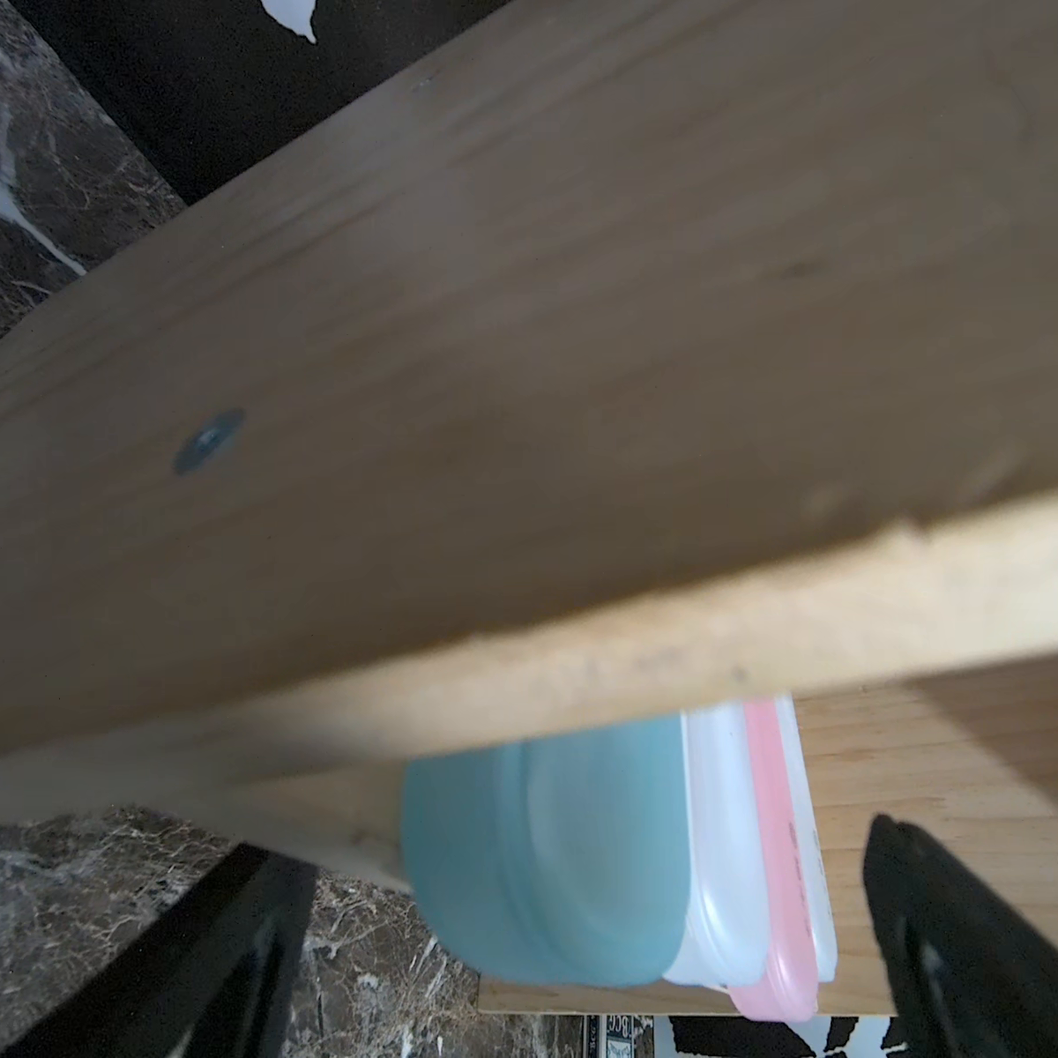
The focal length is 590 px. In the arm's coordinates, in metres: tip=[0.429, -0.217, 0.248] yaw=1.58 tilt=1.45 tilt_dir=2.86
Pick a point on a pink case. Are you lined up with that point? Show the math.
Pink case: at (784, 994)
Where the gripper would land if it went straight down: (601, 849)
Gap right in the image: about 0.144 m
Gap up in the image: about 0.001 m
Image right, in the arm's axes = (cos(yaw), sin(yaw)) = (cos(1.58), sin(1.58)) = (-0.009, 1.000)
Image up, in the arm's axes = (-sin(yaw), cos(yaw)) = (-1.000, -0.009)
Move = gap right * image right + gap up * image up = 0.144 * (-0.009, 1.000) + 0.001 * (-1.000, -0.009) = (-0.002, 0.144) m
Target = tip + move = (0.429, -0.217) + (-0.002, 0.144) = (0.427, -0.073) m
Length of the move = sqrt((-0.002)^2 + 0.144^2) = 0.144 m
Lined up (within 0.02 m)? 0.144 >= 0.02, so no
